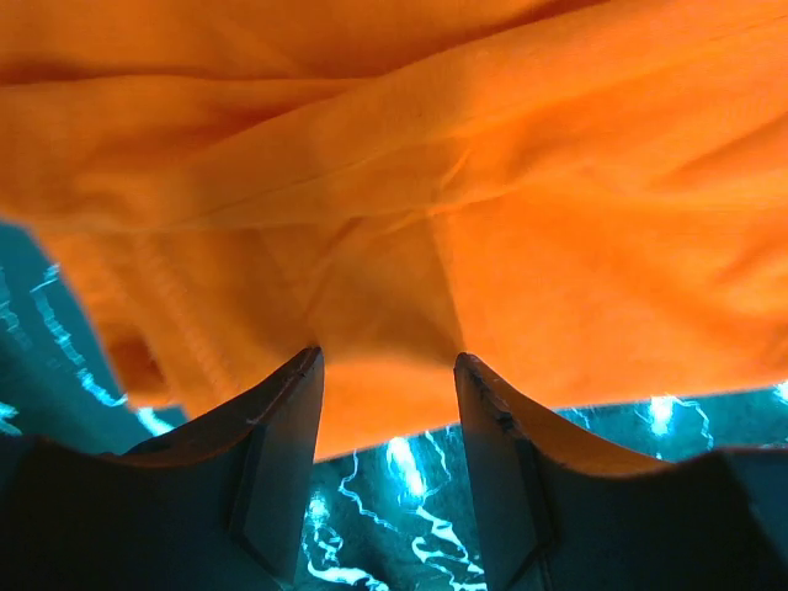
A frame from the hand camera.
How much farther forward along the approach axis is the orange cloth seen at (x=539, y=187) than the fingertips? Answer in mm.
24
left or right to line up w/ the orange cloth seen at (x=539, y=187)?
right
